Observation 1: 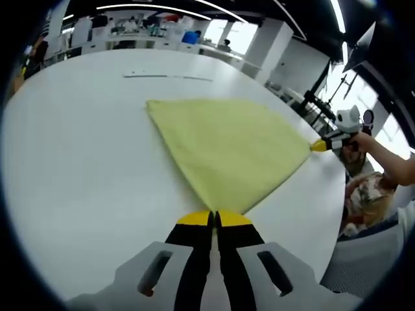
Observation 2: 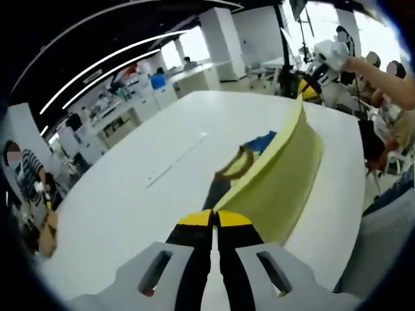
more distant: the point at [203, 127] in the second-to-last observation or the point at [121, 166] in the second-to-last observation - the point at [203, 127] in the second-to-last observation
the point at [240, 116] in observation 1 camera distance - 283 mm
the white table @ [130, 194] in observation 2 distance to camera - 400 mm
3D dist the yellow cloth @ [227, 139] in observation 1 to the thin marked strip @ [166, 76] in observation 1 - 279 mm
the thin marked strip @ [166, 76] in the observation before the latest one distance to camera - 334 mm
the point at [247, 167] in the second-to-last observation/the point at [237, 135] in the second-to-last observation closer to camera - the point at [247, 167] in the second-to-last observation
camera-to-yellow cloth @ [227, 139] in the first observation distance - 214 mm
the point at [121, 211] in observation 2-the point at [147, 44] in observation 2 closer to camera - the point at [121, 211] in observation 2
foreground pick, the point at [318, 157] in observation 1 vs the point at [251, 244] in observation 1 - the point at [251, 244] in observation 1
